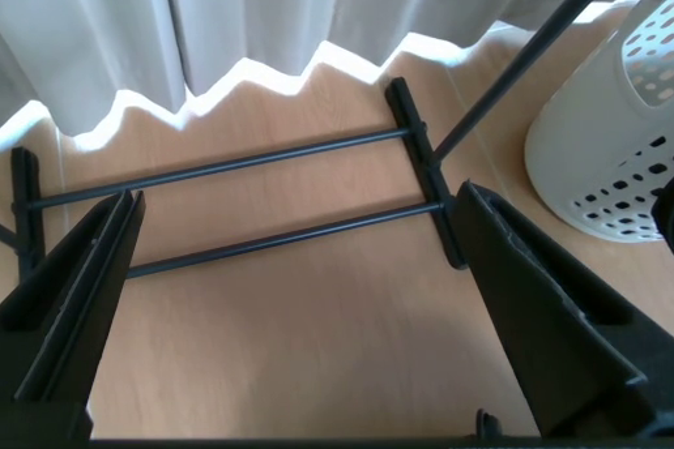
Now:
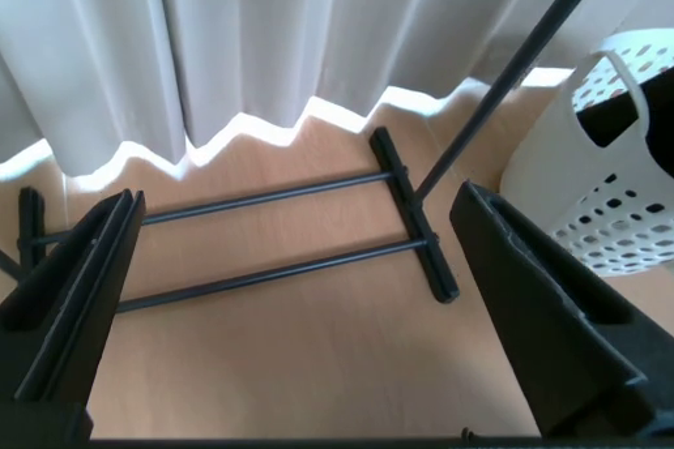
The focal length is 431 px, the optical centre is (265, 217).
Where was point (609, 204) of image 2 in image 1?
[651, 169]
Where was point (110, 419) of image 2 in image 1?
[114, 385]
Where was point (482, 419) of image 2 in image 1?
[497, 389]
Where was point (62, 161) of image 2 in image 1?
[57, 119]
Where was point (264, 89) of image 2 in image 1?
[269, 33]
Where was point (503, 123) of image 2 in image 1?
[535, 71]
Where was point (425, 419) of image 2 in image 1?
[434, 388]
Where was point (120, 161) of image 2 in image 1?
[118, 113]
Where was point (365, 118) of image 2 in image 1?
[380, 67]
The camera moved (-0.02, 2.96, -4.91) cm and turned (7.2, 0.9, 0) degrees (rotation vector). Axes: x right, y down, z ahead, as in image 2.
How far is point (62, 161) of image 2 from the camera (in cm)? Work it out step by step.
Match in image 1: (57, 119)
Lens distortion: small
Corrected for the turn = (57, 119) rotated by (-7.2, -0.9, 0) degrees = (53, 174)
Parallax in y = 174 - 161 = 13 px
Pixels from centre = 174 - 217 = -43 px
Depth = (focal length * move down - pixels from centre * move ahead) / parallax = (431 * 2.96 - (-43) * (-4.91)) / 13 = (1275.76 - 211.13) / 13 = 1064.63 / 13 = 81.9 cm
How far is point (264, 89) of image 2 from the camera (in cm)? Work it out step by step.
Match in image 1: (269, 33)
Lens distortion: small
Corrected for the turn = (269, 33) rotated by (-7.2, -0.9, 0) degrees = (262, 94)
Parallax in y = 94 - 89 = 5 px, too small to triangulate
Depth ≈ 88.8 cm
